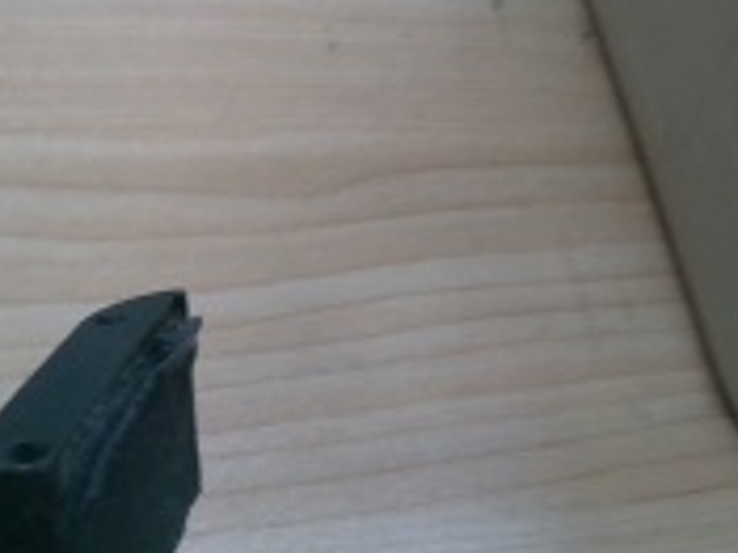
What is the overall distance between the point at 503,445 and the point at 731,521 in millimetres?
40

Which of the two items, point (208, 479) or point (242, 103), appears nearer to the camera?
point (208, 479)

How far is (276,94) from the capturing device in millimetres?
202

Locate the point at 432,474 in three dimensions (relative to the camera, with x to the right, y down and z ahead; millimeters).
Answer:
(11, 33, 152)

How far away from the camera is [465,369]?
0.165 m

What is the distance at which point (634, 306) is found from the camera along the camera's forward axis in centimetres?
17.8

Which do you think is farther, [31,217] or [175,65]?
[175,65]

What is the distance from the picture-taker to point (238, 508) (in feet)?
0.477

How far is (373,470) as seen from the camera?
152mm

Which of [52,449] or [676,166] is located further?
[676,166]

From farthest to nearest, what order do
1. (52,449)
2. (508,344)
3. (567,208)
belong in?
(567,208)
(508,344)
(52,449)

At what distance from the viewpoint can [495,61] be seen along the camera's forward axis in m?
0.217

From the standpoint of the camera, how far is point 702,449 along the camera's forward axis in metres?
0.161

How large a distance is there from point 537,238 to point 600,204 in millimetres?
18

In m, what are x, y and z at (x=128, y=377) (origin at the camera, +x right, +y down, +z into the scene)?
(-0.021, 0.009, 0.082)

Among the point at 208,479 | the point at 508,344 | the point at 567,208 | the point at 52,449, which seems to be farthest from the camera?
the point at 567,208

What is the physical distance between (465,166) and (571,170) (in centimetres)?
2.3

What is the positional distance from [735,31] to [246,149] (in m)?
0.096

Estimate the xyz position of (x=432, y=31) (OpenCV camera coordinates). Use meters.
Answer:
(0.015, -0.058, 0.221)

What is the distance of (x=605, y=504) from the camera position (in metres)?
0.153

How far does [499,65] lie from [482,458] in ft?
0.334

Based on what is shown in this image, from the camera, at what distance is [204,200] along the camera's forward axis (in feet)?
0.598

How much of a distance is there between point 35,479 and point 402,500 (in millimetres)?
91
